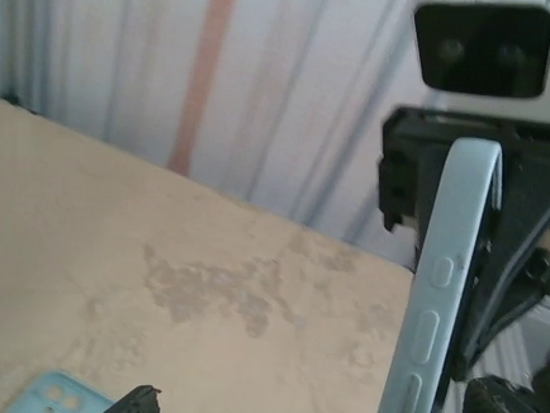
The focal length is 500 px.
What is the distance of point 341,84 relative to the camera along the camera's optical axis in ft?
2.178

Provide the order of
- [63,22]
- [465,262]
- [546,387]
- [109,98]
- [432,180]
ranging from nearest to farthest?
[465,262] < [432,180] < [546,387] < [63,22] < [109,98]

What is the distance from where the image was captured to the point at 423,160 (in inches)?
7.24

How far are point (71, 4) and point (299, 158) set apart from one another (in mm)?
368

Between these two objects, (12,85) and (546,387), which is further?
(12,85)

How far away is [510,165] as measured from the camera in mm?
176

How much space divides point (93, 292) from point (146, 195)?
17.5 centimetres

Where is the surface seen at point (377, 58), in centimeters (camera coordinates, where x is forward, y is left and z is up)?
(63.5, -13.1, 18.8)

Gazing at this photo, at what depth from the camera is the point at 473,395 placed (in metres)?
0.085

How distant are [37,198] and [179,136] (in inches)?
9.22

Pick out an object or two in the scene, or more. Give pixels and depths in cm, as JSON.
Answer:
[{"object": "phone case", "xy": [435, 313], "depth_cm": 10.3}]

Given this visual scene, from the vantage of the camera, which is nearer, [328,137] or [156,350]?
[156,350]

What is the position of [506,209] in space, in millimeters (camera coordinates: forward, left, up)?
(161, -77, -1)

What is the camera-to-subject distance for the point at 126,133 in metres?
0.774

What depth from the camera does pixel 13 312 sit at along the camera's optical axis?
47.0cm

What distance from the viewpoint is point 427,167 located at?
0.180m

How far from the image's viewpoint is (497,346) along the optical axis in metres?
0.659
